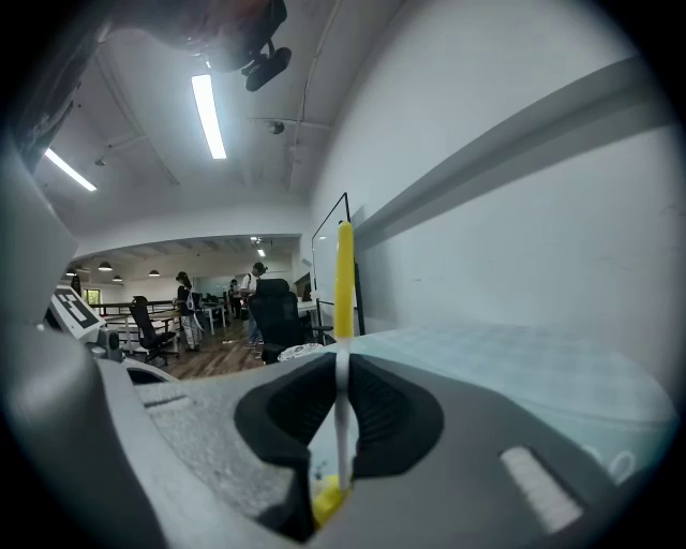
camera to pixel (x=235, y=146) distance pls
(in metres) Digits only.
1.978
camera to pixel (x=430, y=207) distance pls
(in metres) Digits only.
0.875
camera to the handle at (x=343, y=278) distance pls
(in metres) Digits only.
0.111
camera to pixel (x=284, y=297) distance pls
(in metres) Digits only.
1.646
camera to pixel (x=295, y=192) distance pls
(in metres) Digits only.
3.400
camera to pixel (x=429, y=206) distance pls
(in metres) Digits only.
0.878
